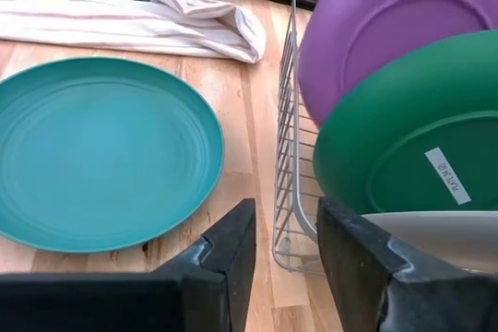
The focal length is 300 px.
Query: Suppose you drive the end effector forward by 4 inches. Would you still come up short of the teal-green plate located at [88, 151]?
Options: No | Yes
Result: Yes
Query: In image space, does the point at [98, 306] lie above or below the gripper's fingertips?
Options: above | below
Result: below
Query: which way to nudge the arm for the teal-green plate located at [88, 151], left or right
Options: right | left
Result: left
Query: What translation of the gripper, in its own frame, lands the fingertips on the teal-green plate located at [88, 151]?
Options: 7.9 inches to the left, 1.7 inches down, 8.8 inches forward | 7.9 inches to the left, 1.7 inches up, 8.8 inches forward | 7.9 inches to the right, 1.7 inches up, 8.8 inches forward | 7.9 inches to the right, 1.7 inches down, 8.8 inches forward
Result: 7.9 inches to the left, 1.7 inches down, 8.8 inches forward
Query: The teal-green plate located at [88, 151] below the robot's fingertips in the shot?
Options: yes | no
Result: no
